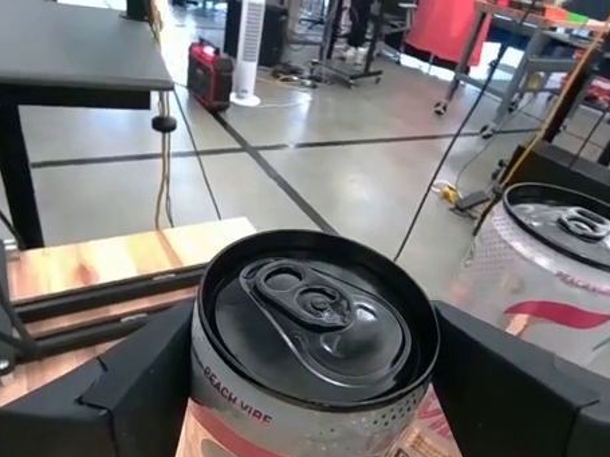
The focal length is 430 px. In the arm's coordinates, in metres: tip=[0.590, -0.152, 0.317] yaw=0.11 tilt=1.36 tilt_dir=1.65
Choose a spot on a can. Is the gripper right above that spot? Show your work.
Can: pixel (314, 327)
Going straight down, the gripper lands at: (315, 317)
Offset right in the picture ≈ -0.003 m
Offset up in the picture ≈ -0.011 m
Picture right, in the arm's axes = (cos(yaw), sin(yaw)) = (cos(0.11), sin(0.11)) = (0.994, 0.110)
Picture up, in the arm's axes = (-sin(yaw), cos(yaw)) = (-0.110, 0.994)
Move = offset right · picture right + offset up · picture up = -0.003 · (0.994, 0.110) + (-0.011) · (-0.110, 0.994) = (-0.002, -0.011) m
Target = tip + move = (0.590, -0.152) + (-0.002, -0.011) = (0.588, -0.163) m
Distance to move = √((-0.002)² + (-0.011)²) = 0.011 m
Lined up (within 0.02 m)? 0.011 < 0.02, so yes
